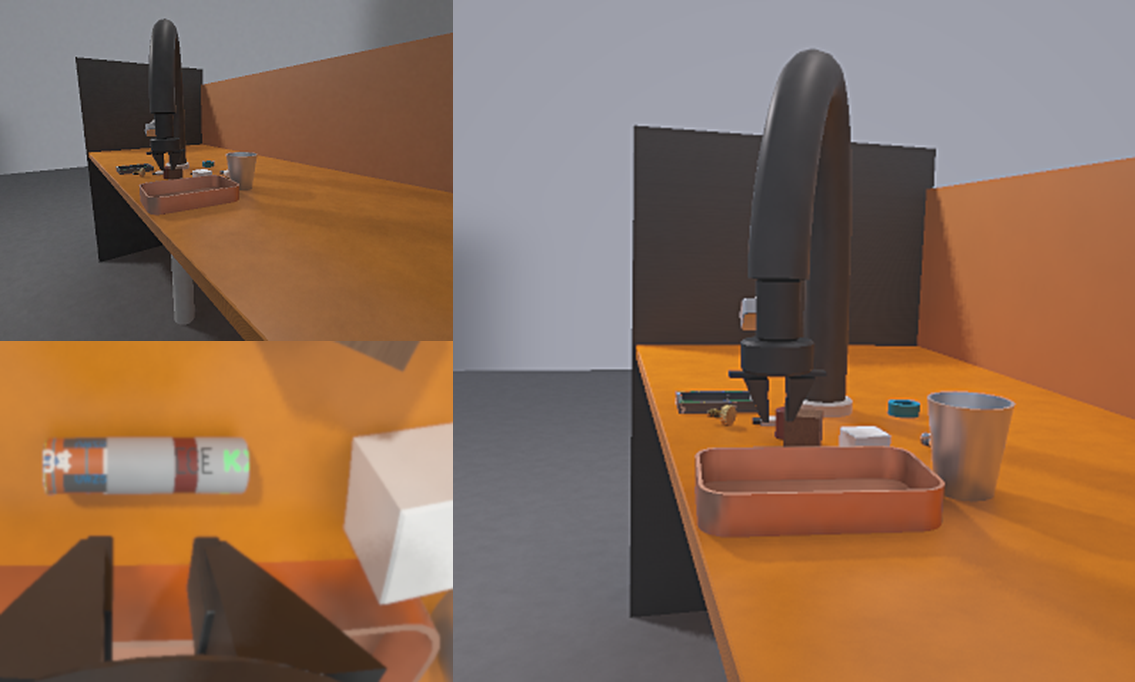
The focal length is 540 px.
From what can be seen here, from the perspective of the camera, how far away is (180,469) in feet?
0.543

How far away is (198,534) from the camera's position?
0.682 ft

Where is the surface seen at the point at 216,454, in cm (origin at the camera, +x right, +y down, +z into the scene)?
(-0.3, -1.8, 16.8)

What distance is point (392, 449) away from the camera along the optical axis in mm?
183

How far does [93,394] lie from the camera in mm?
162

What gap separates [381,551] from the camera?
0.181m

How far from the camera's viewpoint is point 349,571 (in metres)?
0.227

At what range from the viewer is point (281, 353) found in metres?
0.166

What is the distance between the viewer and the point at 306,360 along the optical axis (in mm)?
169

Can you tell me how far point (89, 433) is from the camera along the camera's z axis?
0.171 metres
